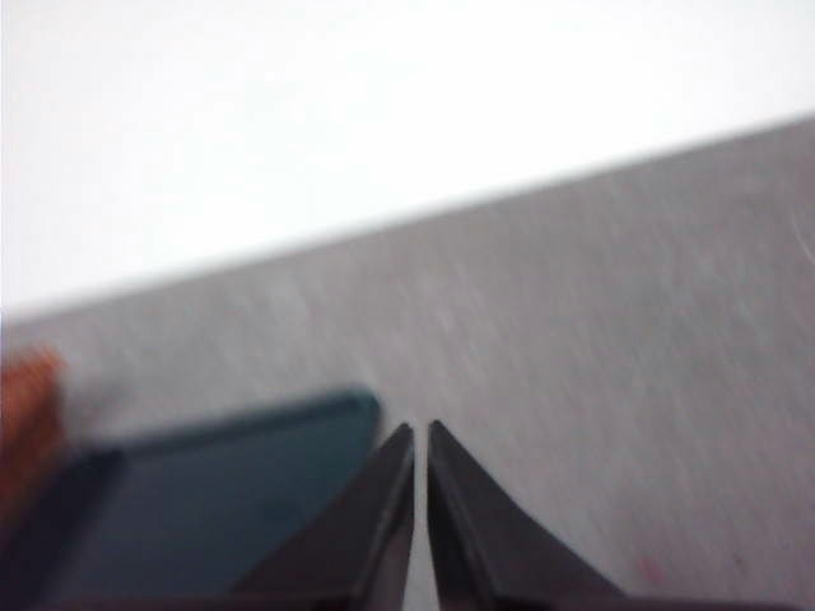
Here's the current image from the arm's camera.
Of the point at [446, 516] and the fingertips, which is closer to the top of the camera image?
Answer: The fingertips.
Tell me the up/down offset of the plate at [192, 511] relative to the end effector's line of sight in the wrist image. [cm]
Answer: 18.0 cm down.
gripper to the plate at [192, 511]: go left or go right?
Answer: Left.
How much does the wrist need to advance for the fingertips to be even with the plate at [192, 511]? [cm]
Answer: 18.6 cm.
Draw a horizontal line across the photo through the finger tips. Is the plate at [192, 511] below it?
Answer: Yes.
